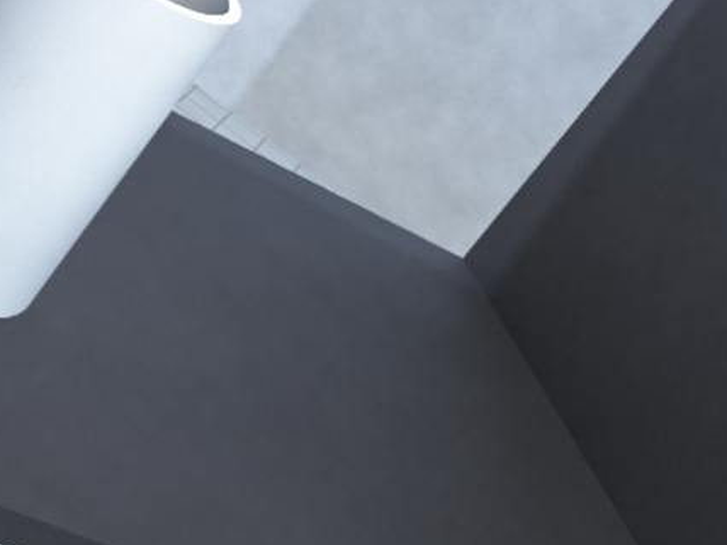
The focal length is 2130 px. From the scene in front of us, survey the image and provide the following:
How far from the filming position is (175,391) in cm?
58.1

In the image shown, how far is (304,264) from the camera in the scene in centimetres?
72.6

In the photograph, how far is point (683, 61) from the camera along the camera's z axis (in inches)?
31.00

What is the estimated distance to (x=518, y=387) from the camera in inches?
30.07

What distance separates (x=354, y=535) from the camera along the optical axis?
580 millimetres
